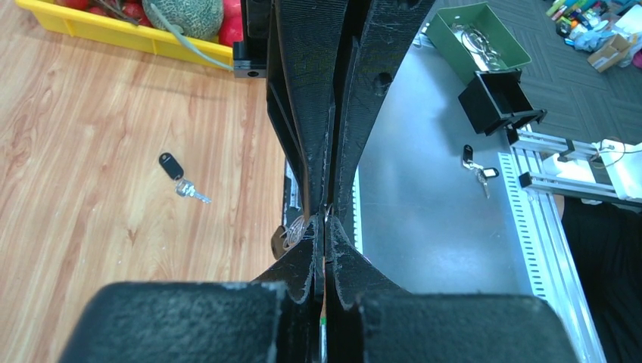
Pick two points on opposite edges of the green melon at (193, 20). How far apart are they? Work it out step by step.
Actual size ≈ 10.9 cm
Edges: (149, 20), (222, 20)
Apparent size = 222 − 149 = 73 px
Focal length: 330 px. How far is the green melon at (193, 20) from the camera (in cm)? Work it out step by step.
Distance from the camera = focal length × actual size / apparent size = 330 × 10.9 / 73 = 49.3 cm
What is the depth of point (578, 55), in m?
2.772
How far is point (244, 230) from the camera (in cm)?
48.9
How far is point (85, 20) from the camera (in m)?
0.487
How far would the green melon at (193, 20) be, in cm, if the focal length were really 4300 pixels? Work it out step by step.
Distance from the camera = focal length × actual size / apparent size = 4300 × 10.9 / 73 = 642.1 cm
